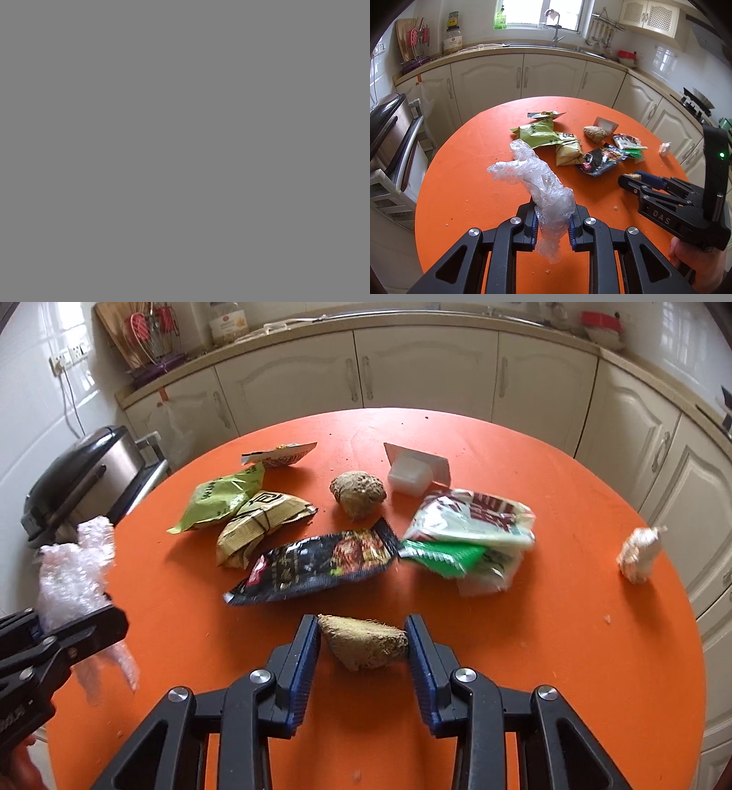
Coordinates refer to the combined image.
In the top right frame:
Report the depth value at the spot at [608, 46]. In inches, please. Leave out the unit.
49.8
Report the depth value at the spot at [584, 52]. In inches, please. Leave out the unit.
43.1
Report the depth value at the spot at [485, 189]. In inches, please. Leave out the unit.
6.7
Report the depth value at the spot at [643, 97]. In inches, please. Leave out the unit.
37.0
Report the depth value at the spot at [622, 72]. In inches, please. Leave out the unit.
41.4
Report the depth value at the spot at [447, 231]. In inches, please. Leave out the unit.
4.8
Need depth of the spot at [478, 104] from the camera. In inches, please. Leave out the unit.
34.1
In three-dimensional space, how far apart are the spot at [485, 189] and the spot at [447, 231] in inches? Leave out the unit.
3.1
